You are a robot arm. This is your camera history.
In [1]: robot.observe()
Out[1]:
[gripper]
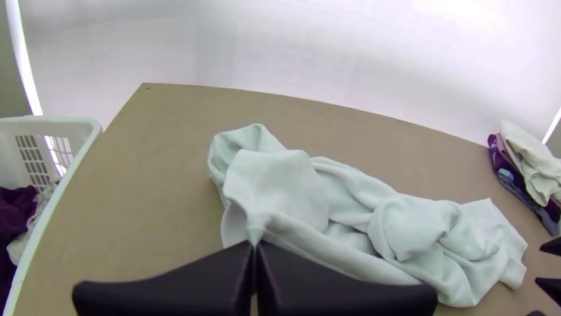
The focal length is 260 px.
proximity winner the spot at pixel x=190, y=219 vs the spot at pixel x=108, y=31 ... The spot at pixel x=190, y=219
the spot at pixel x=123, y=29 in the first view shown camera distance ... 43.7 centimeters
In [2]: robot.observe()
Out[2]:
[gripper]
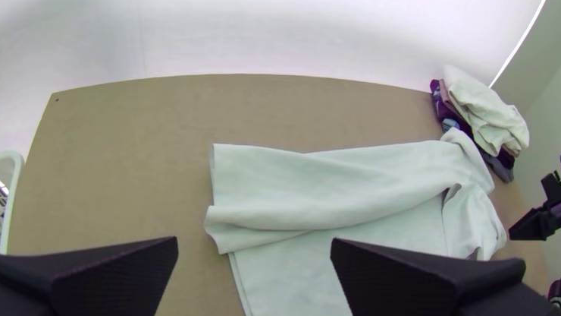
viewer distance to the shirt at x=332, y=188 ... 35.9 centimeters
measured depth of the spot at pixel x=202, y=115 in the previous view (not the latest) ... 43.9 centimeters
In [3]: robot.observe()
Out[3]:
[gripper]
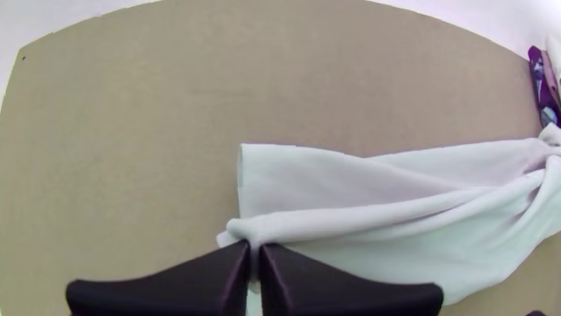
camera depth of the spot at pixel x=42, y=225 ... 16.9 centimeters
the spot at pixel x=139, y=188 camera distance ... 19.4 centimeters
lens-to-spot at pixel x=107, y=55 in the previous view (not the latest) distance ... 39.1 centimeters
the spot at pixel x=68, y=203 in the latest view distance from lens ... 17.9 centimeters
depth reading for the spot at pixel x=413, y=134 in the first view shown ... 54.0 centimeters
